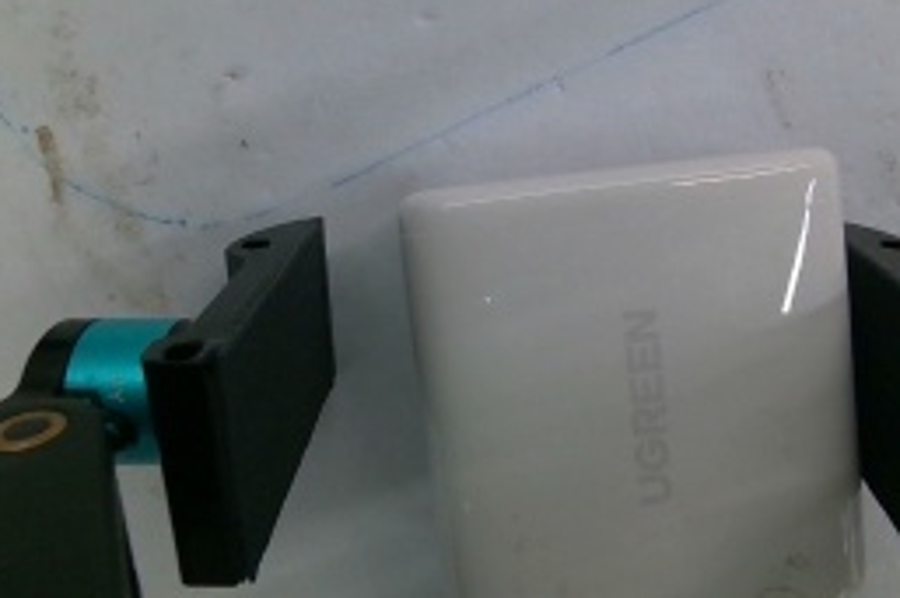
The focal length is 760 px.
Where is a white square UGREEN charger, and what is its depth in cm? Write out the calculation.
Pixel: (628, 292)
Edges: (428, 423), (849, 374)
Span in pixels = sqrt((849 - 428)^2 + (423 - 374)^2) = 424 px
True span ≈ 4.3 cm
Distance from the camera = focal length * true span / span in pixels = 760 * 4.3 / 424 = 7.7 cm
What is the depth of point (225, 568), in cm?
6.7
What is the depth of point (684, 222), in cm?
7.7
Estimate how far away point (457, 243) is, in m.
0.077
